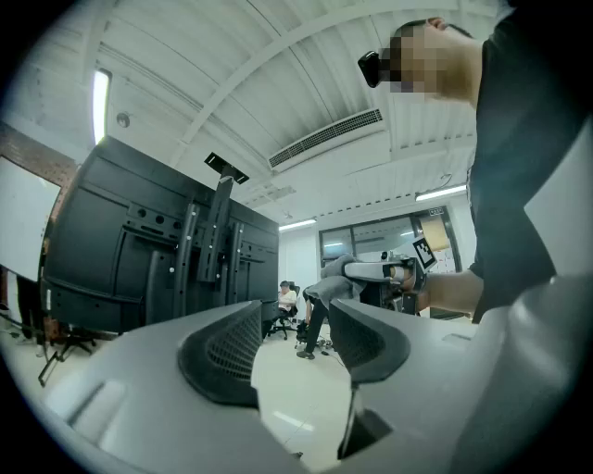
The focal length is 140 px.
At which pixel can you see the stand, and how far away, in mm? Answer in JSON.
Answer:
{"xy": [218, 241], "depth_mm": 557}

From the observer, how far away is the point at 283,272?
14.364 feet

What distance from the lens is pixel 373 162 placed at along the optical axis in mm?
1578

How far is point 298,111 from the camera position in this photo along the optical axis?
1245 mm

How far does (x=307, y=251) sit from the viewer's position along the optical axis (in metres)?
4.169

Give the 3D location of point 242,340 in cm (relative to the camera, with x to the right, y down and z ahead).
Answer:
(-4.0, 7.8, 8.4)

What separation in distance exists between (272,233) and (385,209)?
333.6 cm

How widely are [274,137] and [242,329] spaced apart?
199.7cm

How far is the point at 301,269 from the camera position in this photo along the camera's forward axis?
13.444 ft

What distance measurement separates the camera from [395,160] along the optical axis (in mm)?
1636

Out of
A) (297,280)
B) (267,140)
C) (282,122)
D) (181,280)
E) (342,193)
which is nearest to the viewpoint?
(181,280)

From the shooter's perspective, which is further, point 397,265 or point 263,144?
point 263,144

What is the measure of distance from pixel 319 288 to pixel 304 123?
1831 millimetres

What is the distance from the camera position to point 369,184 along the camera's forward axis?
100.55 inches

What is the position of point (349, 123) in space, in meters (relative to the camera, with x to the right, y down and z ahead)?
(0.536, -1.122, 1.143)

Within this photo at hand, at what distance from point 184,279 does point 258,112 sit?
1.719 metres

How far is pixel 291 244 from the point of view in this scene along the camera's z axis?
4.502m

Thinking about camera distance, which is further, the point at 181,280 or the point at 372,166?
the point at 372,166
